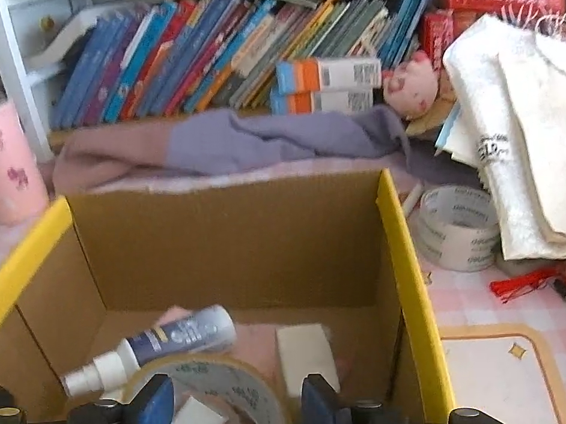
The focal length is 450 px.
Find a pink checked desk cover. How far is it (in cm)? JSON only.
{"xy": [526, 358], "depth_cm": 27.5}
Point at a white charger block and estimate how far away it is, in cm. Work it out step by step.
Location: (305, 361)
Edges: (279, 364), (332, 353)
Size in pixels = sqrt((332 - 279)^2 + (364 - 353)^2) = 54 px
Real size: about 3.1 cm
Distance = focal length * real size / size in pixels = 450 * 3.1 / 54 = 25.8 cm
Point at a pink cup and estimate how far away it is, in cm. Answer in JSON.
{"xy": [2, 172], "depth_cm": 52.7}
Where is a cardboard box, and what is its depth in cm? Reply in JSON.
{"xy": [406, 262], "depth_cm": 20.6}
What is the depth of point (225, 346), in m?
0.298
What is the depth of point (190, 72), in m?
0.659
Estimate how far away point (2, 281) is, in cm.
24.8
